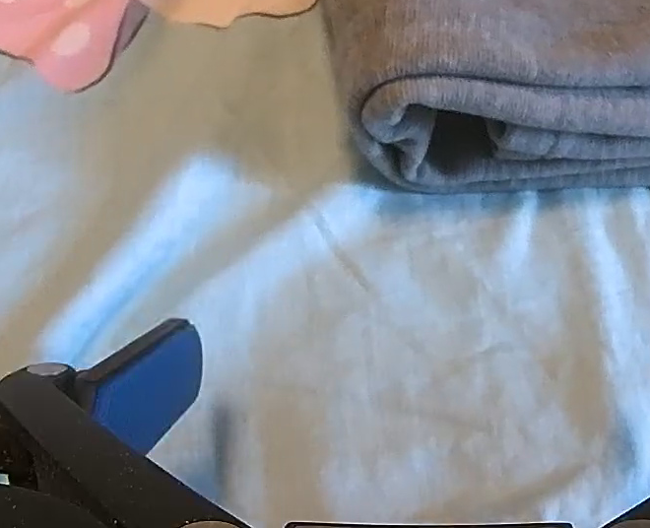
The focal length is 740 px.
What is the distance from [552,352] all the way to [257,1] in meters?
0.165

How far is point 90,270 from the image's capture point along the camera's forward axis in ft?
0.659

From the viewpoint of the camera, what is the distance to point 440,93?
0.177m

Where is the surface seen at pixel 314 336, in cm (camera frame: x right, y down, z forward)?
(-0.3, 1.9, 19.5)

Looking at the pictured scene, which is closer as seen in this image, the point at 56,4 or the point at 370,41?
the point at 370,41

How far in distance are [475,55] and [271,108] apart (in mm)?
80

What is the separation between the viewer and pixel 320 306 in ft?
0.656

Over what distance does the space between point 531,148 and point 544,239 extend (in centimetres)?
3.0

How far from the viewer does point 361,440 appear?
181 millimetres

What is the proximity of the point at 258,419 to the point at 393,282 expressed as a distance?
0.174ft

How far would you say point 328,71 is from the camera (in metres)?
0.245

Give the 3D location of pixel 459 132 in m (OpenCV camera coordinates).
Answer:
(0.038, -0.037, 0.205)

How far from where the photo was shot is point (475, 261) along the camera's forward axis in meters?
0.207

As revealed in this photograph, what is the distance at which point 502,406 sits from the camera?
18.5 centimetres

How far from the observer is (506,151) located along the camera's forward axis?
7.95 inches

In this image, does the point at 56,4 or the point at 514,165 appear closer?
the point at 514,165

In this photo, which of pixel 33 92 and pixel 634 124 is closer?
pixel 634 124

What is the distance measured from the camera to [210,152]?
8.88 inches

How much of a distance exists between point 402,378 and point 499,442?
3.0 cm

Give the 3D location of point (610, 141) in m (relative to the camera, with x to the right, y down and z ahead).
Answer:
(0.081, -0.034, 0.200)

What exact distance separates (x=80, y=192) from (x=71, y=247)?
0.065 ft
